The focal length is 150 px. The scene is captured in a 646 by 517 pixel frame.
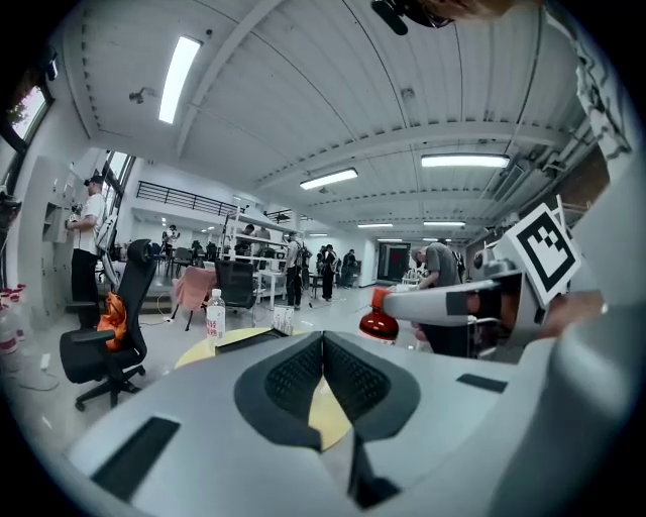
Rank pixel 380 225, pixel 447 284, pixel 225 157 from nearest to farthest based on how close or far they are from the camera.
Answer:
pixel 447 284
pixel 225 157
pixel 380 225

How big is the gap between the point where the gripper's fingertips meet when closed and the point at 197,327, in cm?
238.5

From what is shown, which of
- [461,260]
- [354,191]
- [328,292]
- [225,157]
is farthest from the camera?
[328,292]

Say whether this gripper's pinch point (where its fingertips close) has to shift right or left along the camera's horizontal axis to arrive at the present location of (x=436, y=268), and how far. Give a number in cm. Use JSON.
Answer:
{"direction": "right", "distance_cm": 119.7}

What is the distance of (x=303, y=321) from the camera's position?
2.484 meters

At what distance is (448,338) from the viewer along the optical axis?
0.103m

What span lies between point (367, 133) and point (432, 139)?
0.861 meters

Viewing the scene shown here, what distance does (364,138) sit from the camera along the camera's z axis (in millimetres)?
1813

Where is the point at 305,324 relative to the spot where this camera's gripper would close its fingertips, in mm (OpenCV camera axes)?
(-301, 1048, 2274)

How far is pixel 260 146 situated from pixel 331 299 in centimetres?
380.1

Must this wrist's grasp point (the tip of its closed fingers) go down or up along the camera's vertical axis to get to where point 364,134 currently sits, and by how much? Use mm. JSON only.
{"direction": "up", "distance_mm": 1783}

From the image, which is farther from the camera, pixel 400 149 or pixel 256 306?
pixel 256 306

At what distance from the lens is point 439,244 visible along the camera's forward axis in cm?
147.4

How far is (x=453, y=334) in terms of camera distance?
0.100 metres

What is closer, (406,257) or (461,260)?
(461,260)

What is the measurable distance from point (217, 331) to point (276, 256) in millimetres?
3243

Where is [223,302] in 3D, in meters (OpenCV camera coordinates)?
(-0.340, 0.152, 0.456)

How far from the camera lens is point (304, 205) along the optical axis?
4.572m

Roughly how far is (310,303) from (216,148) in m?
3.626

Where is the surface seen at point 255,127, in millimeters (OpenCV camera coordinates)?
(-967, -1878, 1687)

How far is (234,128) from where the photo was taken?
1.656m

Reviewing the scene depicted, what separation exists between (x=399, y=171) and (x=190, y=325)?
4.169 meters

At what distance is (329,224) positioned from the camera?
16.277ft

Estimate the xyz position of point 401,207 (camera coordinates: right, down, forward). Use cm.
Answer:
(224.8, -145.8, 399.2)

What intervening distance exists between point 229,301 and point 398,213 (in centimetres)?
490.6

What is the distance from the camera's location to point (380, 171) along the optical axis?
2.557 m

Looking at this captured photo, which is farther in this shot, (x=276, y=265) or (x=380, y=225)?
(x=276, y=265)
